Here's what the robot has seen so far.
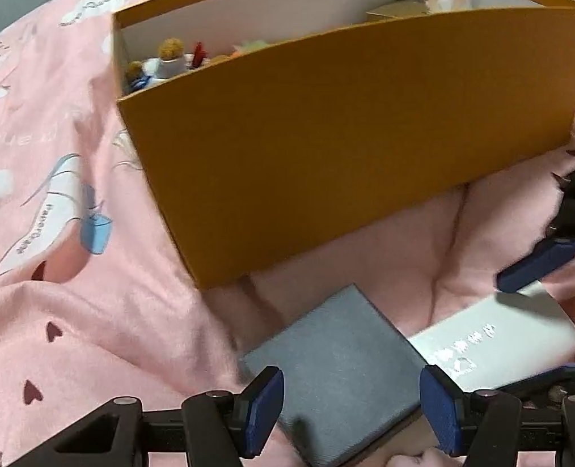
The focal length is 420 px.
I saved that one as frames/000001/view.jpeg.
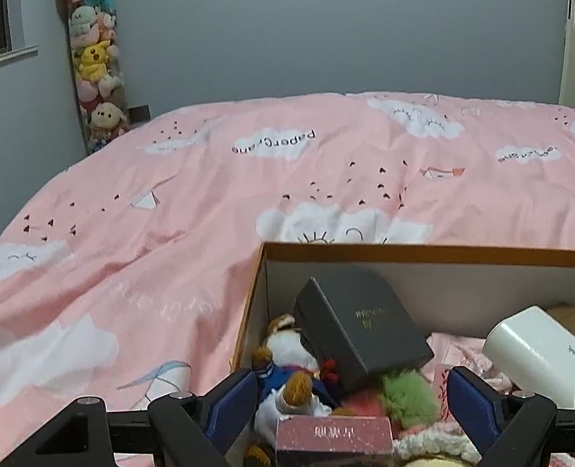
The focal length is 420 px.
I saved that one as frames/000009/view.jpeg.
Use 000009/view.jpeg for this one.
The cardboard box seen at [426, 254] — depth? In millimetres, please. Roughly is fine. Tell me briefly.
Looks like 304 millimeters.
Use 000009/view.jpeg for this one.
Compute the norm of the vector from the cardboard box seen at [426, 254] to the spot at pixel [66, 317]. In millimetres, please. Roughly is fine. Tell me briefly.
The distance is about 321 millimeters.
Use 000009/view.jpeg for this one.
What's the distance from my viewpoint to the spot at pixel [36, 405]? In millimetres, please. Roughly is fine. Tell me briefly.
Close to 252 millimeters.
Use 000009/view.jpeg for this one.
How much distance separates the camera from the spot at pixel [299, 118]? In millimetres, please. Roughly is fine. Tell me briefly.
Roughly 883 millimeters.
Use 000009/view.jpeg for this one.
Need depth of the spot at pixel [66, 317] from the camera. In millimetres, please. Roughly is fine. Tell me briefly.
I'd say 351 millimeters.
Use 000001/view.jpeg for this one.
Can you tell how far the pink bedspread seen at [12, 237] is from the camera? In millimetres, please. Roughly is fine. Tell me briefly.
It's about 257 millimeters away.
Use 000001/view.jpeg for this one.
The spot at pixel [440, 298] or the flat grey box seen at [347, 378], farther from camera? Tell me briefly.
The spot at pixel [440, 298] is farther.
